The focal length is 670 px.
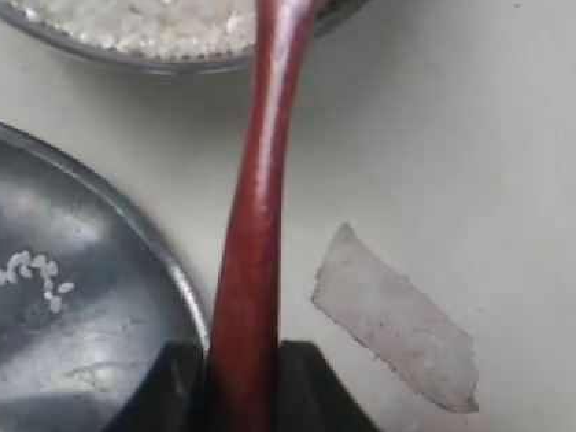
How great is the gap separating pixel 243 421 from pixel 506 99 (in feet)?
0.604

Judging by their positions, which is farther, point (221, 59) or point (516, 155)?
point (516, 155)

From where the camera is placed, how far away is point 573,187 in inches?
10.40

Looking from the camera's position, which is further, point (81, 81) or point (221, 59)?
point (81, 81)

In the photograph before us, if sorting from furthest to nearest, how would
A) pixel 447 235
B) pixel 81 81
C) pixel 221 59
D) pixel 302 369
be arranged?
1. pixel 447 235
2. pixel 81 81
3. pixel 221 59
4. pixel 302 369

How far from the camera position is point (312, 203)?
0.232 meters

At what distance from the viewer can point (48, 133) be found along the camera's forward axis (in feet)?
0.660

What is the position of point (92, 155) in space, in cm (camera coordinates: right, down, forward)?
(-6.1, -1.9, 20.6)

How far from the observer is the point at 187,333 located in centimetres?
21.5

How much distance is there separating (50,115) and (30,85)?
1.0 centimetres

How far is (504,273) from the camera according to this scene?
26.0cm

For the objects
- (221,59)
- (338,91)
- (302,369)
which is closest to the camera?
(302,369)

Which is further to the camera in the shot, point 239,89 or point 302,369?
point 239,89

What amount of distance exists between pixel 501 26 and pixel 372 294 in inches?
4.12

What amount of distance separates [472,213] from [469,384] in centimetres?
6.6

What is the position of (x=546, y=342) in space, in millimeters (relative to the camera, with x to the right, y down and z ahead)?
(100, 49, 271)

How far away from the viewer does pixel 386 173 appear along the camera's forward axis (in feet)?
0.782

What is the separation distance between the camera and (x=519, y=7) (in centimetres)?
24.5

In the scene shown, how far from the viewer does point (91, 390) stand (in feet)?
0.706

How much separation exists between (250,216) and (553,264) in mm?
191

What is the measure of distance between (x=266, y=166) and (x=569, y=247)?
0.194 metres

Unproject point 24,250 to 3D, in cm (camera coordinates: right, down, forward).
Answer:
(-8.0, 1.0, 20.1)

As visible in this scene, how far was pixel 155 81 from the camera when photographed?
20.9 cm
